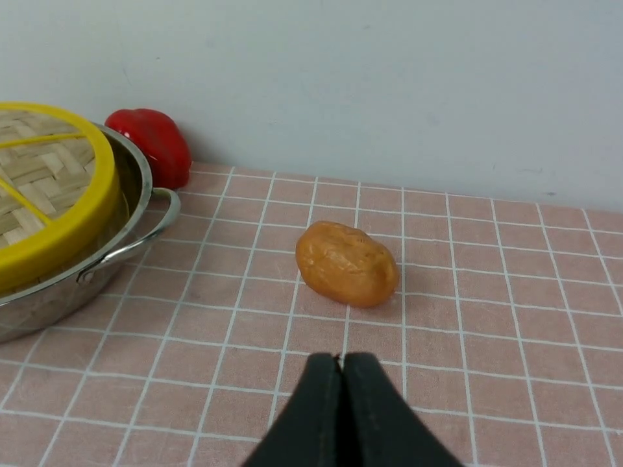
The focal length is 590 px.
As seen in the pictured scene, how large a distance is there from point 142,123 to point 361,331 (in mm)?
308

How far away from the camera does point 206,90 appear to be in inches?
24.43

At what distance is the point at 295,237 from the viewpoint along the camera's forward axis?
579mm

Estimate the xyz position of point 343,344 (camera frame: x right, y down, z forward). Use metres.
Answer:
(0.026, 0.091, 0.478)

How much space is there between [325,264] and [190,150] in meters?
0.270

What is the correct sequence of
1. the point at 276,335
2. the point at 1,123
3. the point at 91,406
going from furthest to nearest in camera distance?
1. the point at 1,123
2. the point at 276,335
3. the point at 91,406

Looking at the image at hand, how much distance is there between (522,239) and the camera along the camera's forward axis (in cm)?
58.7

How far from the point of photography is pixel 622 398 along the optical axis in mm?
445

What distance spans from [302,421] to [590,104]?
1.858 ft

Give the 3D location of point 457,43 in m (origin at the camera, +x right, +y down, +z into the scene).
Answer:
(0.134, -0.175, 0.546)

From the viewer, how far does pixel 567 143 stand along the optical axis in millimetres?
595

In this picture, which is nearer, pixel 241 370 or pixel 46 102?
pixel 241 370

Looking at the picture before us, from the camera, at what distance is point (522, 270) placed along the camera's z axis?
0.551 metres

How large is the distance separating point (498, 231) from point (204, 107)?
1.093 ft

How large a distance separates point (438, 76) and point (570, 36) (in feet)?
0.389

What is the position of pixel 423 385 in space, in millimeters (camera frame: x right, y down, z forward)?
(86, 117, 450)

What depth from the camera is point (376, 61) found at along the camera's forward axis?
22.45 inches

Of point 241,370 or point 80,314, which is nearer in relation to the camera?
point 241,370

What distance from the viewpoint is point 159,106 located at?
642 mm

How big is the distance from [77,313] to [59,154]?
5.35 inches

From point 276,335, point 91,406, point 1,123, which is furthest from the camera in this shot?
point 1,123

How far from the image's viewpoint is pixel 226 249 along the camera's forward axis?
563 millimetres
